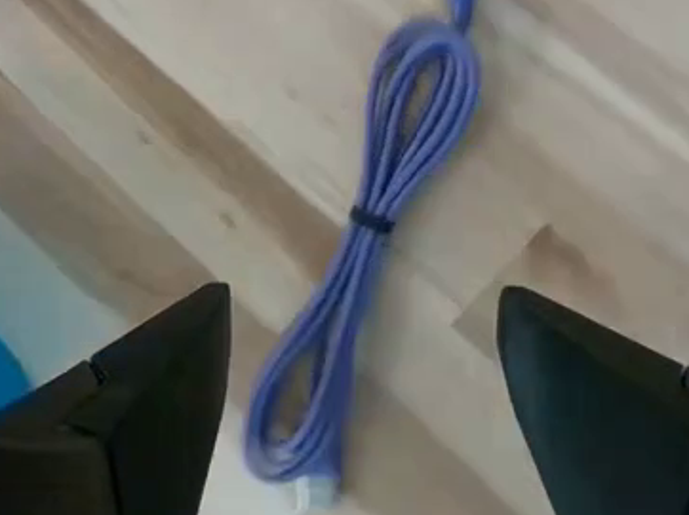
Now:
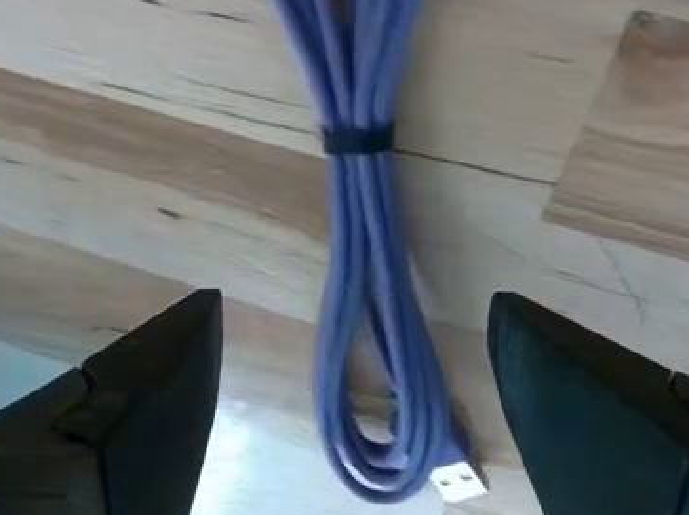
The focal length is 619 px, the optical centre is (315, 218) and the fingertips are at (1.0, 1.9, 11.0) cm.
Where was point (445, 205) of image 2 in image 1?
[398, 294]
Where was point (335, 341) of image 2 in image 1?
[286, 353]
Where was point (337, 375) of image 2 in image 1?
[273, 380]
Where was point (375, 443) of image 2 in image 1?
[277, 438]
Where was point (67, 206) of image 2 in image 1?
[161, 183]
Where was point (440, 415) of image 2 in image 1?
[331, 435]
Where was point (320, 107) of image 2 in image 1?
[360, 191]
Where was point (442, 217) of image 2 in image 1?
[393, 301]
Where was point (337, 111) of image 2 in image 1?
[369, 198]
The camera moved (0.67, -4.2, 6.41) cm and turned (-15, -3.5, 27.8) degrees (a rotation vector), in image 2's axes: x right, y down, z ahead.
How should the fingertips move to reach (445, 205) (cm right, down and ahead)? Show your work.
Match in image 1: (398, 294)
Lens distortion: small
Without the rotation = (398, 294) rotated by (15, 3.5, -27.8) degrees = (424, 79)
Shift in y = 79 − 205 = -126 px
Pixels from centre = 79 − 218 = -139 px
Depth = (focal length × move down − pixels from centre × move ahead) / shift = (619 × (-4.2) − (-139) × 6.41) / (-126) = (-2599.8 − (-890.99)) / (-126) = -1708.81 / (-126) = 13.6 cm
Right of the camera = (x − centre x) × depth / focal length = (445 − 315) × 13.6 / 619 = 2.9 cm
Down from the camera = (y − centre y) × depth / focal length = (205 − 218) × 13.6 / 619 = -0.3 cm
From the fingertips = (right, down, depth) − fingertips = (2.9, -0.3, 13.6) − (1.0, 1.9, 11.0) = (1.9, -2.2, 2.6) cm
Between the fingers? no
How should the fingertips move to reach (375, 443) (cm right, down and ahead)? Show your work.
Match in image 1: (277, 438)
Lens distortion: small
Without the rotation = (277, 438) rotated by (15, 3.5, -27.8) degrees = (379, 258)
Shift in y = 258 − 443 = -185 px
Pixels from centre = 258 − 218 = 40 px
Depth = (focal length × move down − pixels from centre × move ahead) / shift = (619 × (-4.2) − 40 × 6.41) / (-185) = (-2599.8 − 256.4) / (-185) = -2856.2 / (-185) = 15.4 cm
Right of the camera = (x − centre x) × depth / focal length = (375 − 315) × 15.4 / 619 = 1.5 cm
Down from the camera = (y − centre y) × depth / focal length = (443 − 218) × 15.4 / 619 = 5.6 cm
From the fingertips = (right, down, depth) − fingertips = (1.5, 5.6, 15.4) − (1.0, 1.9, 11.0) = (0.5, 3.7, 4.4) cm
Between the fingers? no
